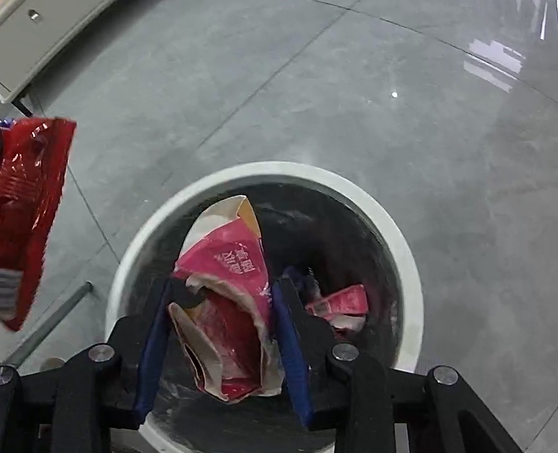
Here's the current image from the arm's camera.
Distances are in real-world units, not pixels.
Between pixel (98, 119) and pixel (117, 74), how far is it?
Best guess: 19.8 cm.

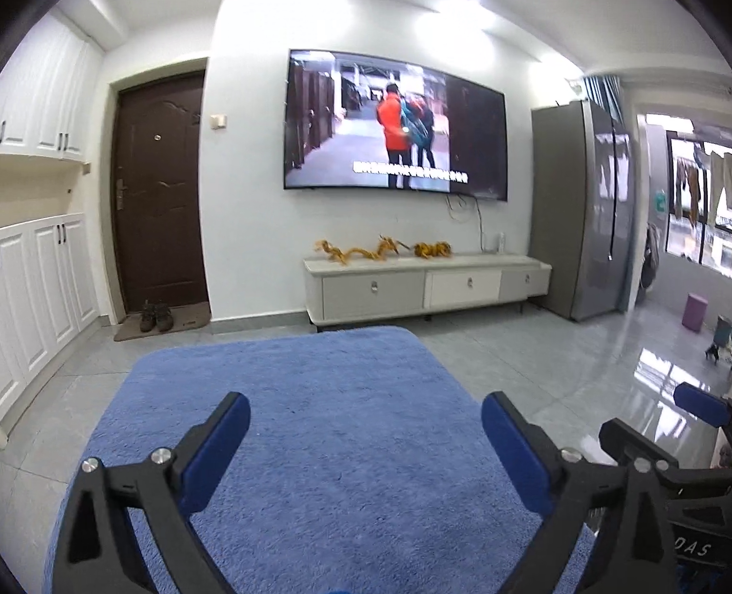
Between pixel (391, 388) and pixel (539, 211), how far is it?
Best guess: 228.2 cm.

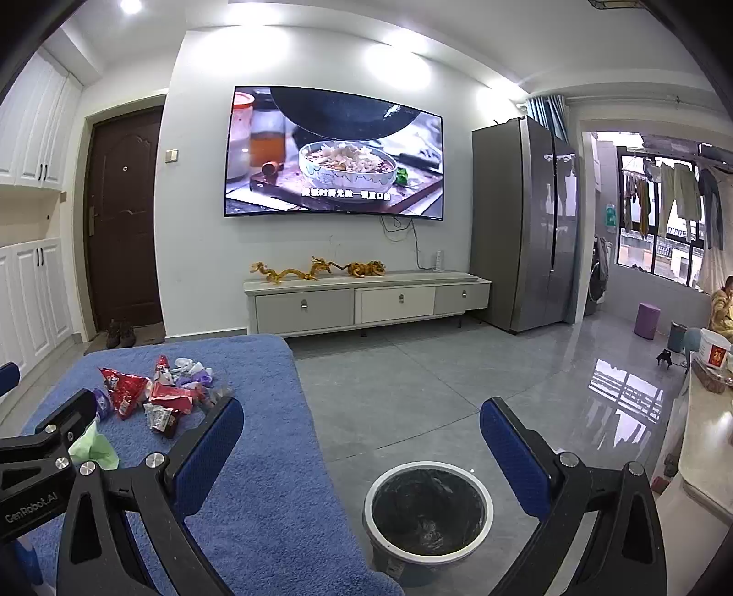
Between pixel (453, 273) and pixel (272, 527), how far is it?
Best guess: 225.4 cm.

